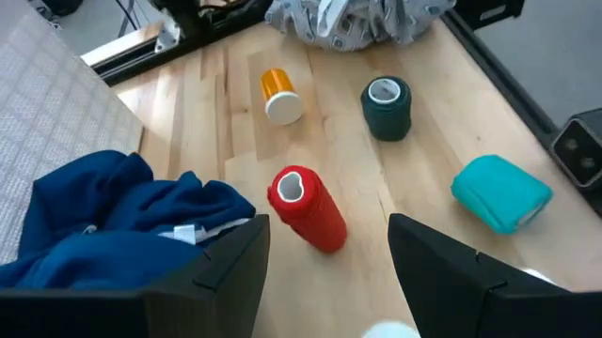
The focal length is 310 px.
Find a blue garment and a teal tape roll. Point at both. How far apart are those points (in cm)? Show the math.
Blue garment: at (101, 192), depth: about 26.7 cm
Teal tape roll: at (386, 99), depth: about 29.0 cm
Offset across the image: about 27.3 cm
Depth offset = 29.0 - 26.7 = 2.3 cm
Total distance = sqrt(offset across the image^2 + depth offset^2) = sqrt(27.3^2 + 2.3^2) = 27.4 cm
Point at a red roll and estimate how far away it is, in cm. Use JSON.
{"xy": [299, 198], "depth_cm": 20.2}
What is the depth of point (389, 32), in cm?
35.3
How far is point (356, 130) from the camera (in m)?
0.350
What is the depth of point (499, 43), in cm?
141.8
